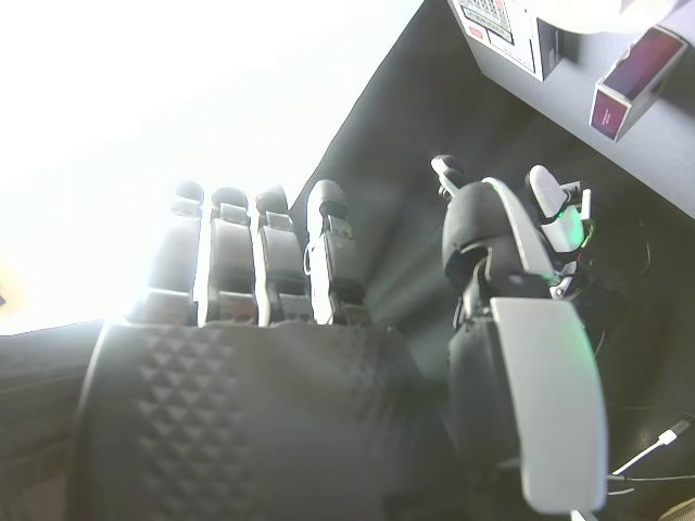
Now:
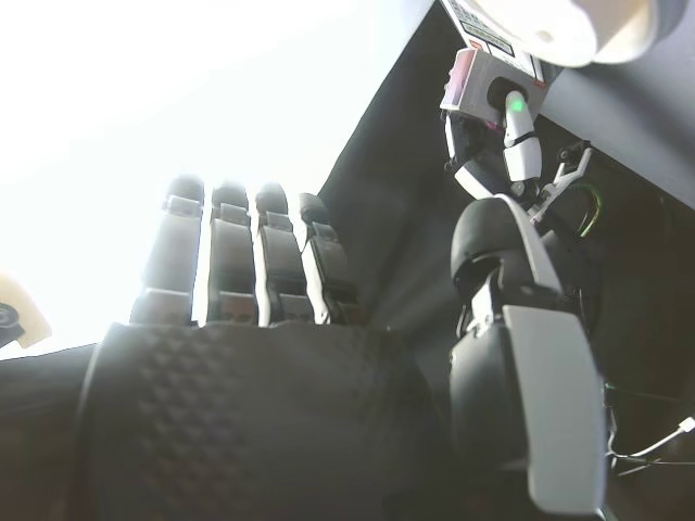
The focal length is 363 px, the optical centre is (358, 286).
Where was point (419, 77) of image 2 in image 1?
[413, 68]
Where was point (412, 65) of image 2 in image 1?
[406, 56]
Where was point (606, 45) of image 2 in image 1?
[629, 7]
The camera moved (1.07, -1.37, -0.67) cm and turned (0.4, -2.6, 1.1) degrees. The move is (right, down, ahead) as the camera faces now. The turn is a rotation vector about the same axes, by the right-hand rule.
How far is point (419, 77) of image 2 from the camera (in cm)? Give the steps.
In image 1: (413, 68)
Lens distortion: small
With the camera's turn undone = (413, 68) rotated by (-0.4, 2.6, -1.1) degrees = (426, 69)
Disparity in y = 69 − 77 = -8 px, too small to triangulate
Depth by eye ≈ 71.4 cm
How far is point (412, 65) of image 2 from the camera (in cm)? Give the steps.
In image 1: (406, 56)
Lens distortion: small
With the camera's turn undone = (406, 56) rotated by (-0.4, 2.6, -1.1) degrees = (418, 57)
Disparity in y = 57 − 65 = -8 px, too small to triangulate
Depth by eye ≈ 70.4 cm
